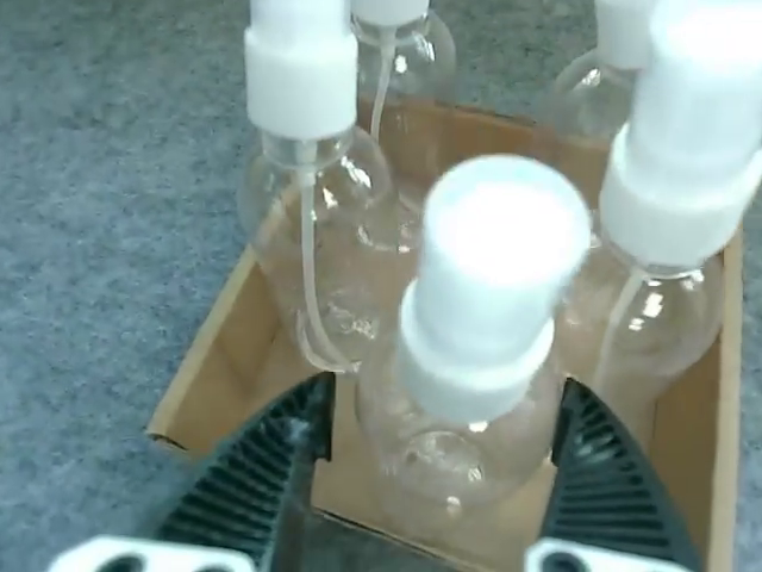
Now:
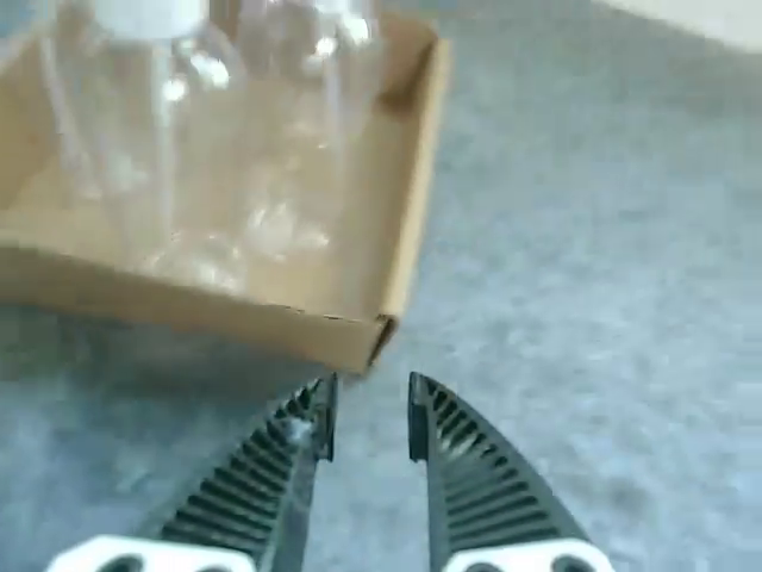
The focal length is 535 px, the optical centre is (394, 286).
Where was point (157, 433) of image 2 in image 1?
out of view
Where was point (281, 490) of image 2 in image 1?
on the gripper
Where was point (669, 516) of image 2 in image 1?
out of view
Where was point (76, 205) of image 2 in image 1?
hidden
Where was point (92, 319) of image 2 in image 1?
[343, 527]
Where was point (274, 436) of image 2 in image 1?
on the gripper
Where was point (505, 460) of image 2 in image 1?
on the gripper
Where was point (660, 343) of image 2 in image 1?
out of view
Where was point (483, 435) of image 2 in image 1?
on the gripper
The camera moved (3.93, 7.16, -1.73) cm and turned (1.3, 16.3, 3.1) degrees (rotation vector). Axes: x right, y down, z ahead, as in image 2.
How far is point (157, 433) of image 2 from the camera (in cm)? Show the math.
Same point in image 1: out of view, so can't triangulate
Estimated depth ≈ 16.2 cm
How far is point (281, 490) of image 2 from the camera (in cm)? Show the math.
Same point in image 1: it moves with the camera, so can't triangulate
Estimated depth ≈ 8.9 cm
